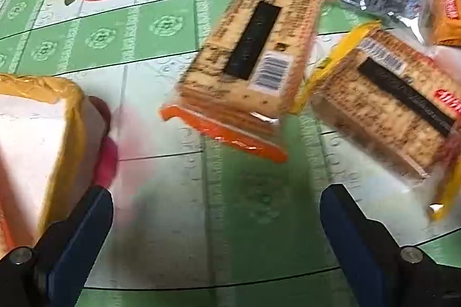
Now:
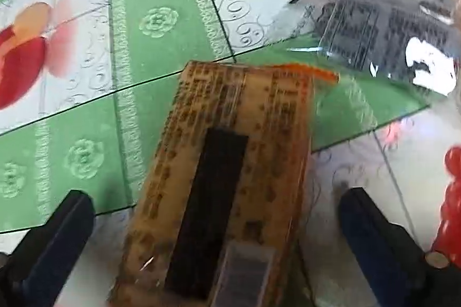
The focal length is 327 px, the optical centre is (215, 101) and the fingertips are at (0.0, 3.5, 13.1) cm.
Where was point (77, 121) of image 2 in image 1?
[163, 7]
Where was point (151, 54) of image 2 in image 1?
out of view
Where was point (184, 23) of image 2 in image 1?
out of view
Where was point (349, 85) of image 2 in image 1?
[347, 11]
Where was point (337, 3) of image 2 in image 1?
out of view
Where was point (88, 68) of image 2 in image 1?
out of view
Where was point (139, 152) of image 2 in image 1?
[208, 23]
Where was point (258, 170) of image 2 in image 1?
[286, 22]
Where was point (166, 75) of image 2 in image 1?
out of view
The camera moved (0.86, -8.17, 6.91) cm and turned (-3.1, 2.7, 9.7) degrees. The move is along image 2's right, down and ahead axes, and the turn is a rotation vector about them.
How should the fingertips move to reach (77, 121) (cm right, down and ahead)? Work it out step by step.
Same point in image 1: (163, 7)
Lens distortion: small
With the camera's turn undone = (163, 7) rotated by (3.1, -2.7, -9.7) degrees = (129, -2)
Parallax in y = -2 − 121 = -123 px
Pixels from centre = -2 − 101 = -103 px
Depth = (focal length × move down − pixels from centre × move ahead) / parallax = (327 × (-8.17) − (-103) × 6.91) / (-123) = (-2671.59 − (-711.73)) / (-123) = -1959.86 / (-123) = 15.9 cm
Right of the camera ≈ -7.2 cm
Down from the camera ≈ 1.0 cm
Offset = (right, down, depth) − fingertips = (-7.2, 1.0, 15.9) − (0.0, 3.5, 13.1) = (-7.2, -2.5, 2.8) cm
Between the fingers? no
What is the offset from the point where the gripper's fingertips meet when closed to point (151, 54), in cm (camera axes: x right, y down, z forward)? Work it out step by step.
Same point in image 1: out of view, so can't triangulate
Depth by eye ≈ 16.2 cm
Right of the camera = (x − centre x) × depth / focal length = (151 − 215) × 16.2 / 327 = -3.2 cm
Down from the camera = (y − centre y) × depth / focal length = (54 − 101) × 16.2 / 327 = -2.3 cm
Offset = (right, down, depth) − fingertips = (-3.2, -2.3, 16.2) − (0.0, 3.5, 13.1) = (-3.2, -5.8, 3.1) cm
Between the fingers? no
